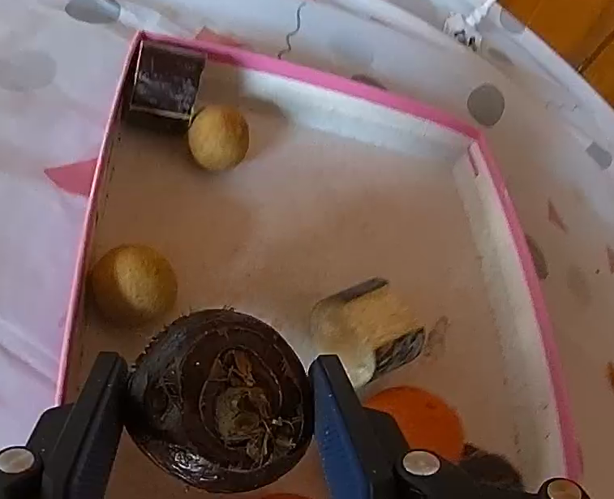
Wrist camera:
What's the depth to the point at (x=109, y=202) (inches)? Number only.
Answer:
6.7
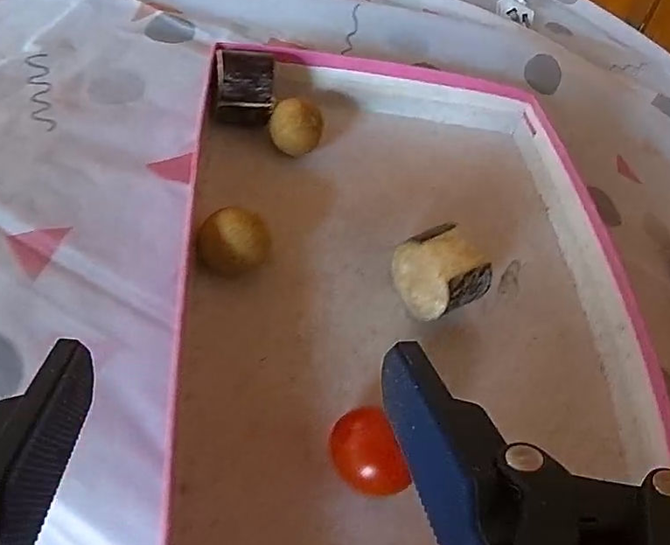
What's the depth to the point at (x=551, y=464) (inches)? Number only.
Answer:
3.2
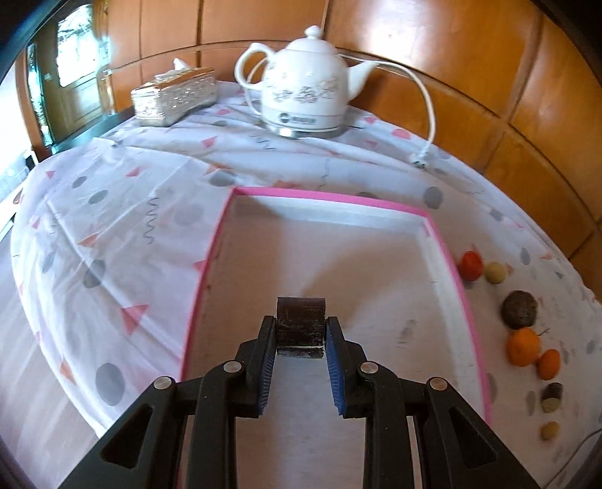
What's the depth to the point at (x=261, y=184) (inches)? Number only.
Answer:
9.4
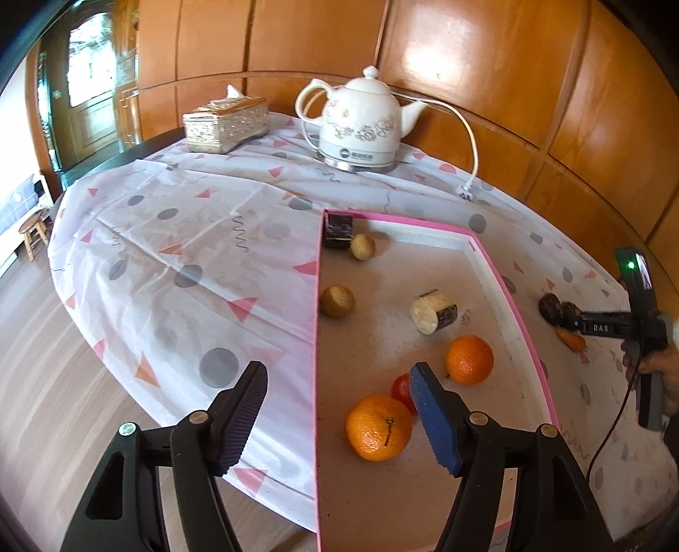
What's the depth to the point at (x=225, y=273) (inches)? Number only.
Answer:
8.9
